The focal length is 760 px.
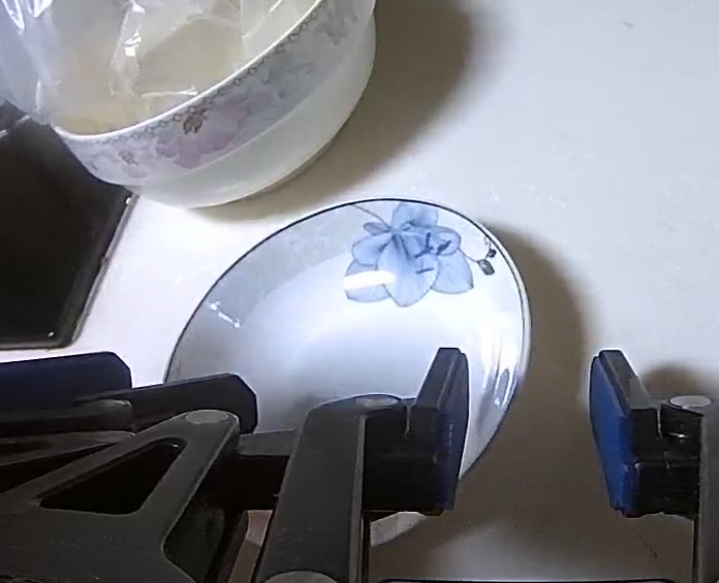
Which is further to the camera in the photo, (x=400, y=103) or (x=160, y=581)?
(x=400, y=103)

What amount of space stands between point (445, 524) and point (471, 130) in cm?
13.1

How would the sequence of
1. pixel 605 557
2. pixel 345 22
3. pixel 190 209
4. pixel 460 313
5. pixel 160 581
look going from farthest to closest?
pixel 190 209 → pixel 345 22 → pixel 460 313 → pixel 605 557 → pixel 160 581

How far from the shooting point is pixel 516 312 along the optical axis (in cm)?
16.7

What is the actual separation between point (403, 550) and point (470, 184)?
0.114 metres

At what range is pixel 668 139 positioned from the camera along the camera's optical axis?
8.27 inches

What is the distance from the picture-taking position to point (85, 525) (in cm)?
7.1

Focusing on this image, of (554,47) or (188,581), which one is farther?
(554,47)

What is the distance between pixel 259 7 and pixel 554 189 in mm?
102

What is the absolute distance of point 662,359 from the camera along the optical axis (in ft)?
0.569

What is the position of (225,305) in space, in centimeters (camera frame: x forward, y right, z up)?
(19.5, -3.4, -0.4)

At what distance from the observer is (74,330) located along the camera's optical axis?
0.276 meters

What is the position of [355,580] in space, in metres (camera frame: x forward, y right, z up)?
(0.065, -0.001, -0.025)

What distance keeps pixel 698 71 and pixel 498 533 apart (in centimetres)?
15.5

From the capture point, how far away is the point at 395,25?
303 millimetres

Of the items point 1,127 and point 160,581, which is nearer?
point 160,581

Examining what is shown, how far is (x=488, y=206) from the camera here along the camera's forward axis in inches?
8.87

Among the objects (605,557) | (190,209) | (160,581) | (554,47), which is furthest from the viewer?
(190,209)

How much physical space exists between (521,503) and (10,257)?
250 millimetres

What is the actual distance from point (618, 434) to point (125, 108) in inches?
7.17

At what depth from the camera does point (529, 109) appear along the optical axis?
0.790 feet

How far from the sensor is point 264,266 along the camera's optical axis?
7.76 inches

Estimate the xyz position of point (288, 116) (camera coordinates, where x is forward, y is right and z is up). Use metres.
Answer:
(0.226, -0.022, 0.052)
